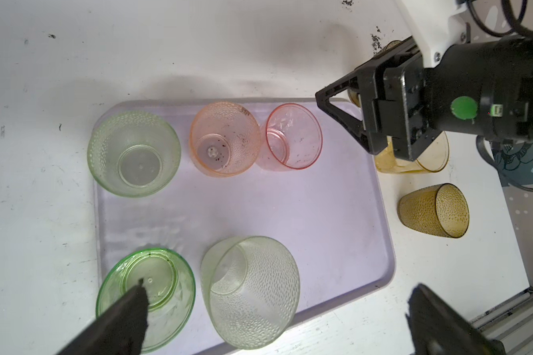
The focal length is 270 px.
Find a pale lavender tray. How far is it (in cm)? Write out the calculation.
Location: (317, 207)
Edges: (97, 255), (376, 172)
Apparent size = √((376 − 97)² + (255 − 172)²) = 291 px
True size ≈ 38.6 cm
Depth = focal length × true size / apparent size = 270 × 38.6 / 291 = 35.8 cm
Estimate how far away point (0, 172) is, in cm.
26.0
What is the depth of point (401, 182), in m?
0.469
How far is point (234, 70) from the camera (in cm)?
38.6
